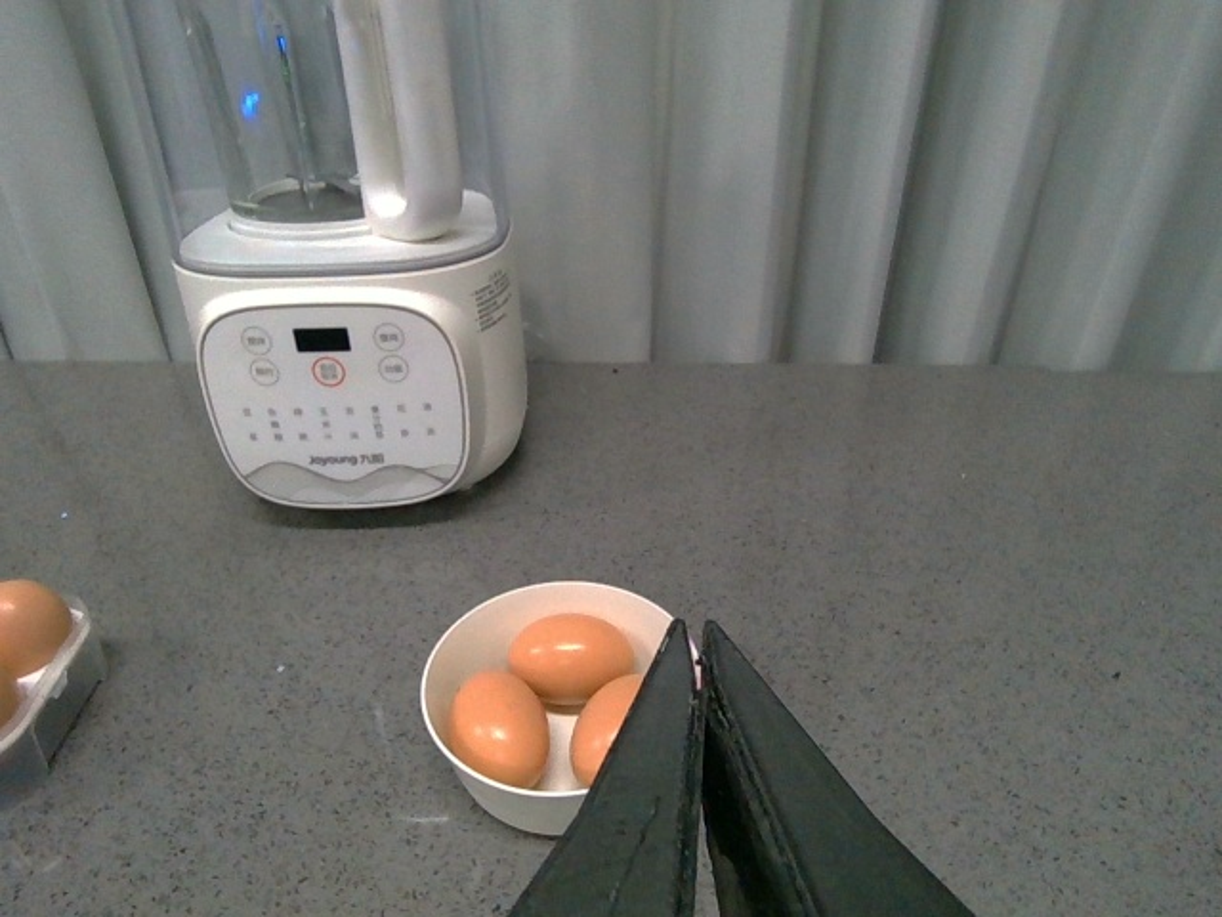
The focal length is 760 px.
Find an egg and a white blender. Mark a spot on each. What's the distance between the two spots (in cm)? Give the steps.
Egg: pixel (35, 619), depth ~ 34.5 cm
White blender: pixel (346, 272), depth ~ 41.4 cm
Offset across the image ~ 21.3 cm
Depth offset = 41.4 - 34.5 = 6.9 cm
Total distance = sqrt(offset across the image**2 + depth offset**2) = sqrt(21.3**2 + 6.9**2) = 22.4 cm
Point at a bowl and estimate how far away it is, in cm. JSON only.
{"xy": [472, 648], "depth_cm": 35.0}
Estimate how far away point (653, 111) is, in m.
0.612
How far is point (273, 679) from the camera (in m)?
0.385
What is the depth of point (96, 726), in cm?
36.1
